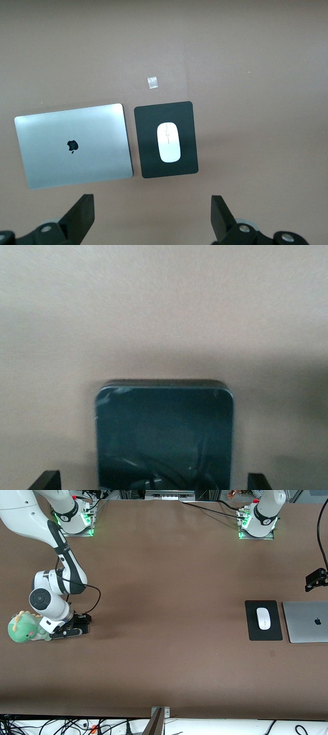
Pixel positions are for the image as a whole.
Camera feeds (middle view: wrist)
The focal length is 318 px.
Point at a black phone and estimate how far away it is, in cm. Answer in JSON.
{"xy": [164, 450], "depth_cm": 16.3}
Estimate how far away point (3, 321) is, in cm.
16.8
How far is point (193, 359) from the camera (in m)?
0.172
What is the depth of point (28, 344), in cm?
17.0
